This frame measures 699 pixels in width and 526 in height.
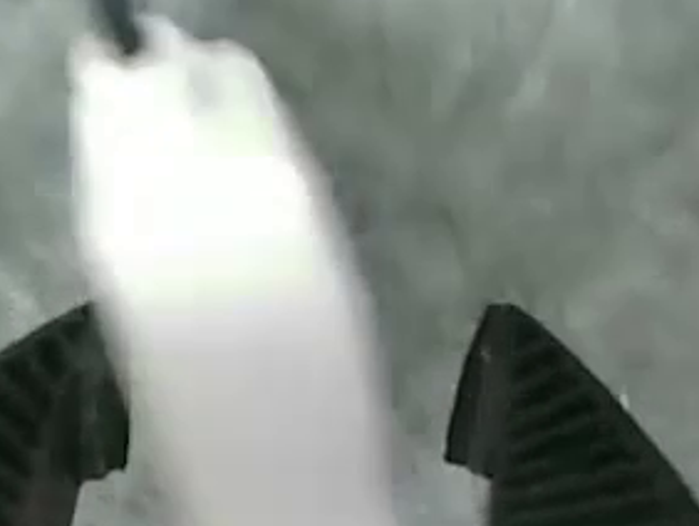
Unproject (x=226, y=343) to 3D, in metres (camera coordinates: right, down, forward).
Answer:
(-0.011, 0.007, 0.102)

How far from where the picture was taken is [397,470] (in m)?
0.14

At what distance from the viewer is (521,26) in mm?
116

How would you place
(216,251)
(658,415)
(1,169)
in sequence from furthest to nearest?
(658,415), (1,169), (216,251)

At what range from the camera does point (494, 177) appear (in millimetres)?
125

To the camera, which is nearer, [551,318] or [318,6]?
[318,6]

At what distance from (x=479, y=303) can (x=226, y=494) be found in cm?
3.8

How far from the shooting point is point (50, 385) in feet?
0.36

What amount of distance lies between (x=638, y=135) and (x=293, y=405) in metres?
0.05

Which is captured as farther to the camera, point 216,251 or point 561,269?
point 561,269

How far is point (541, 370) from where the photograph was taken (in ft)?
0.38

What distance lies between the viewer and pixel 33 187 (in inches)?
4.73

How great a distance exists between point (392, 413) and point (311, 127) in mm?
40

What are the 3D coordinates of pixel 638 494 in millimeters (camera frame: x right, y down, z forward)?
(24, 20, 102)

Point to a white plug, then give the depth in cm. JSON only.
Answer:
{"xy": [234, 333], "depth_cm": 10.2}

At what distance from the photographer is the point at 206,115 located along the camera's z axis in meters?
0.10

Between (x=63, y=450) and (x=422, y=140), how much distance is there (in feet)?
0.16

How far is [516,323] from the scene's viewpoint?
0.412 ft
